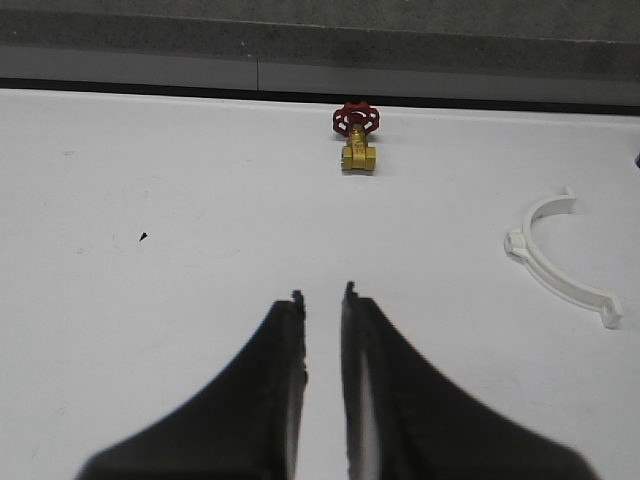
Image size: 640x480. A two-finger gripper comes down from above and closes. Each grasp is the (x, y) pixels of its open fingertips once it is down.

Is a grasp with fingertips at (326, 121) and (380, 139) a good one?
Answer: Yes

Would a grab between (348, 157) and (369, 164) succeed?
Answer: No

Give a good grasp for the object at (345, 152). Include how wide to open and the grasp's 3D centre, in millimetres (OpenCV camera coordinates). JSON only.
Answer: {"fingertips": [[322, 132], [381, 140]], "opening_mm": 64, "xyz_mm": [34, -88, 533]}

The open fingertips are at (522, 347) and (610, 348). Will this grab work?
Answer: No

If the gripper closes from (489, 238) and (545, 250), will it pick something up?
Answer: Yes

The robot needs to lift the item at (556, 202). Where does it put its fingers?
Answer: [[490, 243], [547, 252]]

